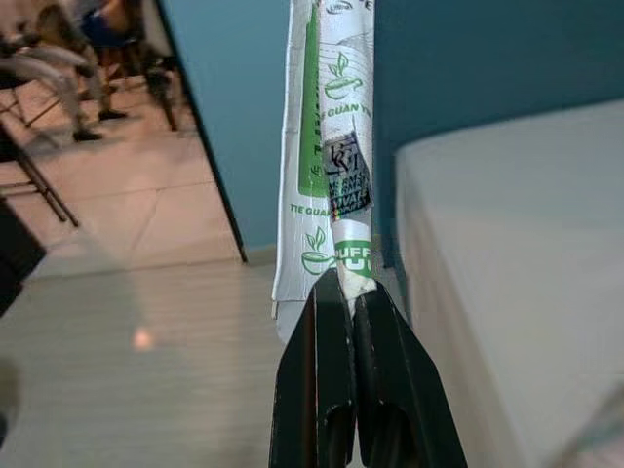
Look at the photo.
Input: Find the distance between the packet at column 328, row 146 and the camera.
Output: 116mm.
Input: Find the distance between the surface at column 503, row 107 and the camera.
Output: 848mm.
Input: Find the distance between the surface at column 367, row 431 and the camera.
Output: 70mm.
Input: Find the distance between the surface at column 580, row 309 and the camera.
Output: 406mm.
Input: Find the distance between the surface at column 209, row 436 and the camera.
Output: 828mm.
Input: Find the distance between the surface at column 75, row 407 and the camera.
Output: 924mm.
